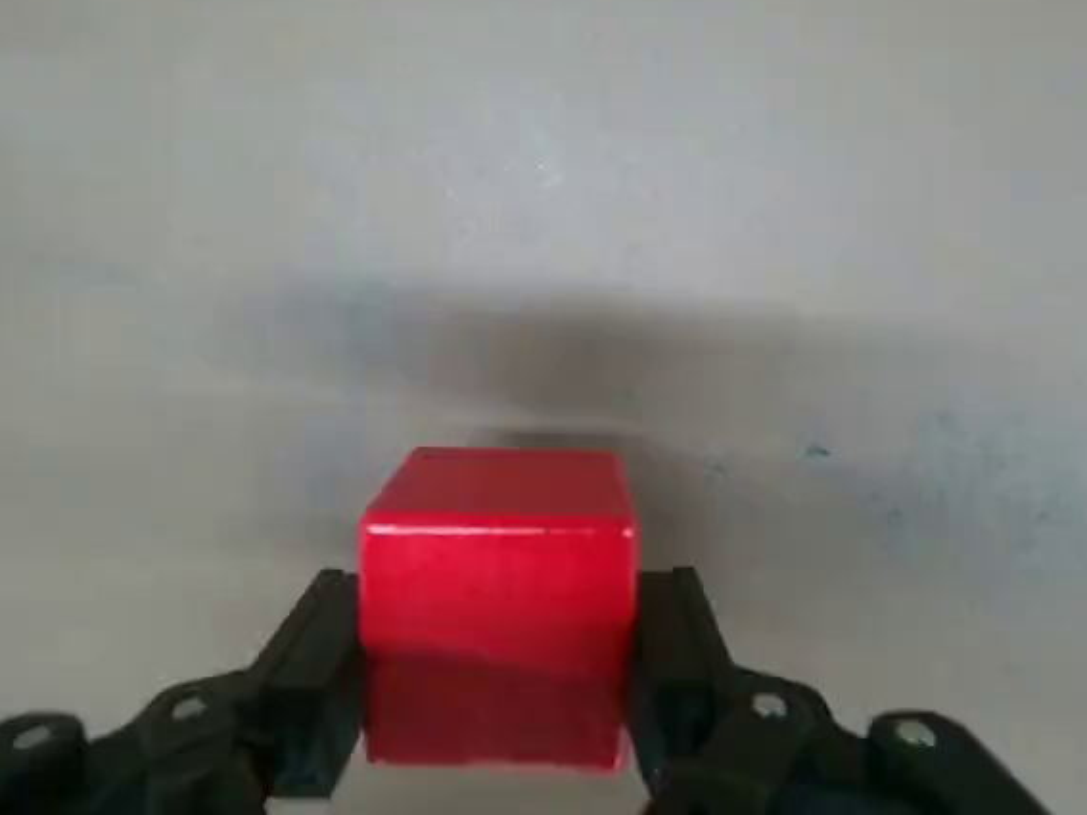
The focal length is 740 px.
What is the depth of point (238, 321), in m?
0.23
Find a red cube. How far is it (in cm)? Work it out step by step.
Location: (501, 555)
Endpoints: (362, 603), (636, 610)
Span in pixels = sqrt((636 - 362)^2 + (610 - 603)^2) = 274 px
Actual span: about 4.4 cm
Depth = focal length * actual span / span in pixels = 740 * 4.4 / 274 = 11.9 cm
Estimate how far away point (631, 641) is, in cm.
11.9
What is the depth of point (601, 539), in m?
0.12
